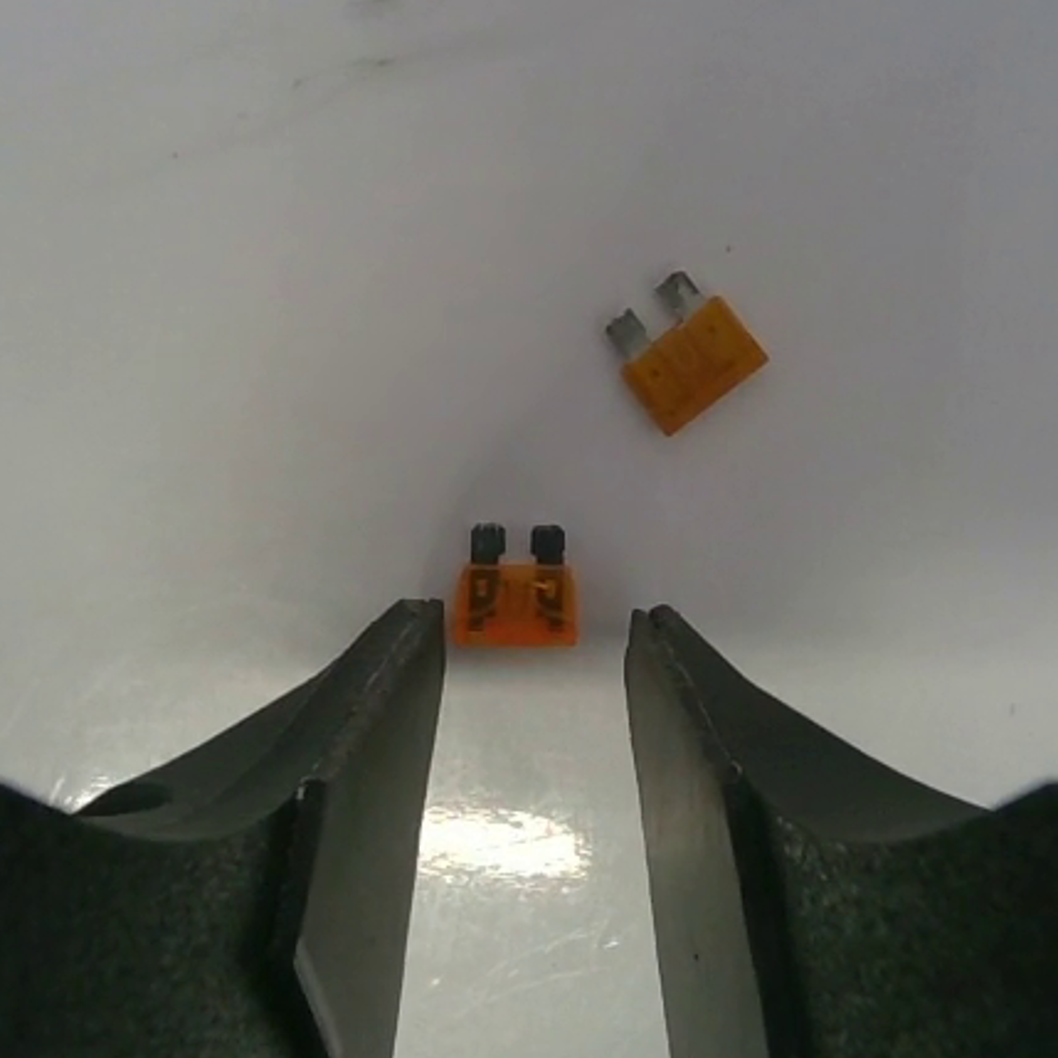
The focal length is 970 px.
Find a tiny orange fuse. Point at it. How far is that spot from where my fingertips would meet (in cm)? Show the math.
Where the fingertips would meet: at (515, 624), depth ≈ 14.9 cm
Tiny orange fuse: at (679, 371), depth ≈ 14.3 cm
Forward = object depth - fingertip depth = 14.3 - 14.9 = -0.6 cm
Right of the fingertips ≈ 2.4 cm
Down from the fingertips ≈ -3.8 cm
Distance = √(forward² + right² + down²) = √((-0.6)² + 2.4² + (-3.8)²) = 4.5 cm
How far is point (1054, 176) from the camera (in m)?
0.14
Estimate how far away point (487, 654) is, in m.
0.15
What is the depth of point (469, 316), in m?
0.14
